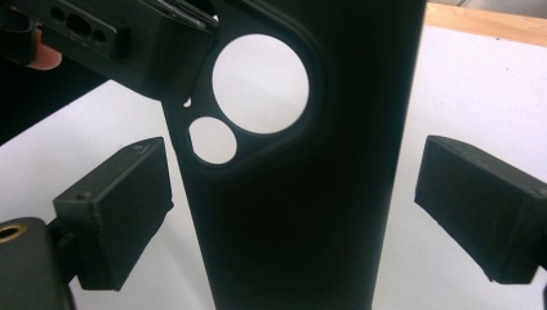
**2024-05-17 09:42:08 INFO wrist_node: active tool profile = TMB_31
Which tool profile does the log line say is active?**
TMB_31

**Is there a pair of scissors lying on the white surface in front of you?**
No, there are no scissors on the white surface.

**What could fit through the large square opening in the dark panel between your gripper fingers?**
The large opening in the panel is round, not square.

**Pick the farther one: the case at (310, 208) or point (421, 257).**
point (421, 257)

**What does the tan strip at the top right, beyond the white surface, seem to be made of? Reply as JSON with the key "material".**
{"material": "wood"}

